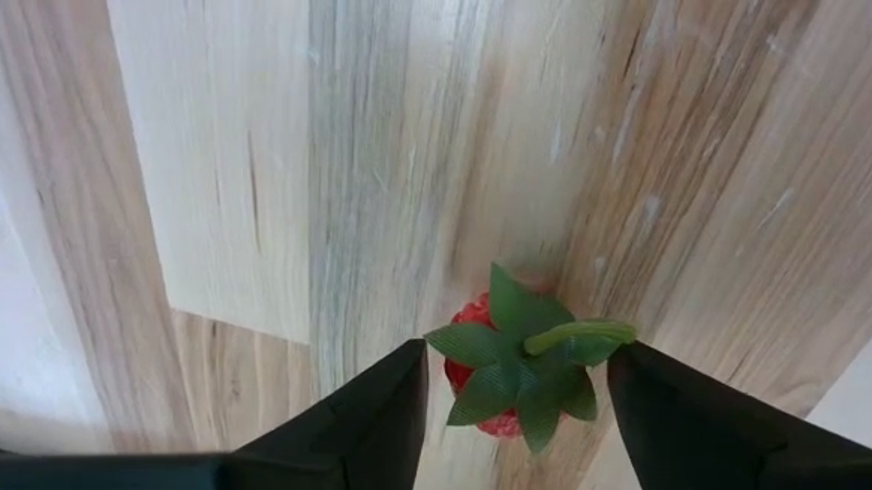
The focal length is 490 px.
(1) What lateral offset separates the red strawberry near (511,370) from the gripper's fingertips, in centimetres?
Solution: Left 0.2 centimeters.
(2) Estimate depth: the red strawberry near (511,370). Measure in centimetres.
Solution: 9.8 centimeters.
